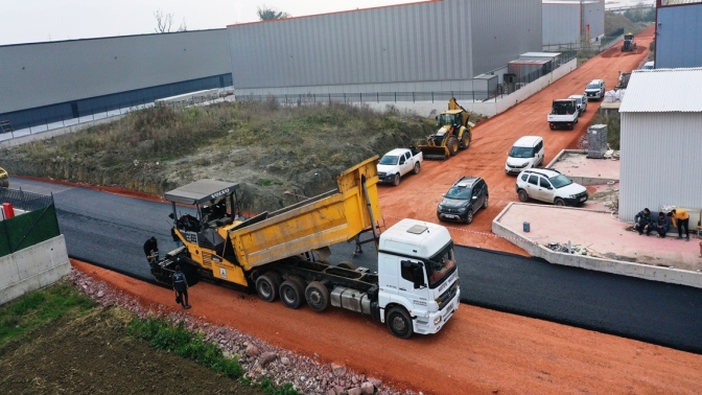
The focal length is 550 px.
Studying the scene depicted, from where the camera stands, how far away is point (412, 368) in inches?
479

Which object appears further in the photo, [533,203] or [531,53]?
[531,53]

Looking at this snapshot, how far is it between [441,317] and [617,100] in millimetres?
33804

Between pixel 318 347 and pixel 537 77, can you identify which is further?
pixel 537 77

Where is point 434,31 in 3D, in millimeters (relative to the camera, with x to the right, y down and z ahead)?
(6914, -13785, 45500)

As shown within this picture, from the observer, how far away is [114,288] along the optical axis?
17.2m

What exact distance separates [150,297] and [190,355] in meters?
3.99

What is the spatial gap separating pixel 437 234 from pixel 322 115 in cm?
2902

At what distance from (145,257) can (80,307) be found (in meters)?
3.51

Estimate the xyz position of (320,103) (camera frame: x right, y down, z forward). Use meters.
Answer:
(-2.60, -7.89, 46.12)

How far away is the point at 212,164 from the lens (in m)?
30.7

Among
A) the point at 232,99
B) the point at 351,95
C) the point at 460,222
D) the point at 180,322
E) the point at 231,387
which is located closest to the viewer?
the point at 231,387

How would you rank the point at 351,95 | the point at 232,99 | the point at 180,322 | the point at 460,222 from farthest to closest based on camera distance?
1. the point at 232,99
2. the point at 351,95
3. the point at 460,222
4. the point at 180,322

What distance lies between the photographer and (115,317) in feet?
50.8

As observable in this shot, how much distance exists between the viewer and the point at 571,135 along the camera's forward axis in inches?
1399

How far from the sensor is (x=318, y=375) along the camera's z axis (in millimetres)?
12164

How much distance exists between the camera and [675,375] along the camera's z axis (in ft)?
37.4

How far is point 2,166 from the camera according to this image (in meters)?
35.3

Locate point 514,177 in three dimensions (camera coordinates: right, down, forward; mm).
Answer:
(8526, -1062, 28500)

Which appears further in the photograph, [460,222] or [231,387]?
[460,222]

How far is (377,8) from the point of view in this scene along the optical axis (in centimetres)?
4816

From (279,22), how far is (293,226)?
45013 mm

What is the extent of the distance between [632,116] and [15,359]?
20.1 metres
